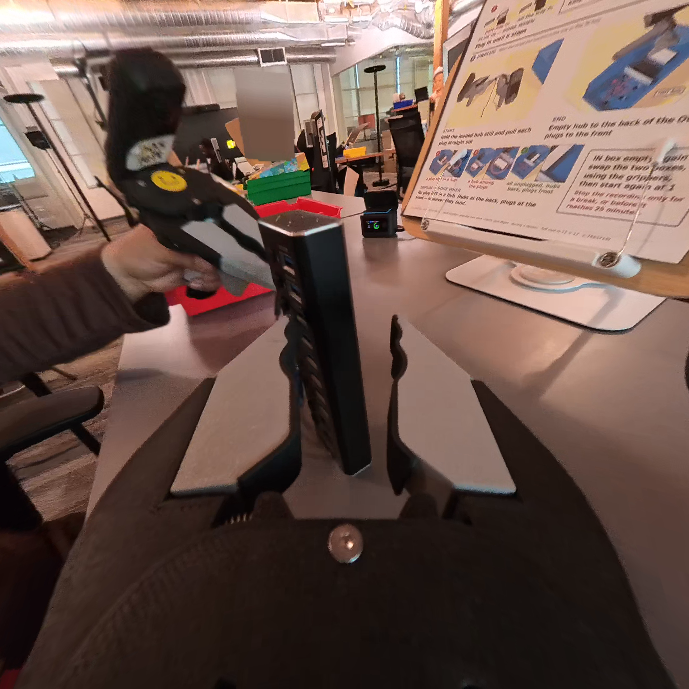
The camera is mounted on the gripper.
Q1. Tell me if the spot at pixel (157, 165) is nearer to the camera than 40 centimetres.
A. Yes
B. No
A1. A. Yes

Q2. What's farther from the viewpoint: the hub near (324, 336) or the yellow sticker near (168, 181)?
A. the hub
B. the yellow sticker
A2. B. the yellow sticker

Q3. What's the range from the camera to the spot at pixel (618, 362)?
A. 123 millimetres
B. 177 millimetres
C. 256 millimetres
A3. C. 256 millimetres

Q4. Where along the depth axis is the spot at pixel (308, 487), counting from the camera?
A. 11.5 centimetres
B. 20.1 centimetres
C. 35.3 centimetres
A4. B. 20.1 centimetres

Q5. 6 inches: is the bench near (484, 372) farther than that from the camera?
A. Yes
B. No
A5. A. Yes

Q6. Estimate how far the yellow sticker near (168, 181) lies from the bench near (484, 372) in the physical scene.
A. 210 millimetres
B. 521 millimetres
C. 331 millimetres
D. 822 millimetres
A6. C. 331 millimetres

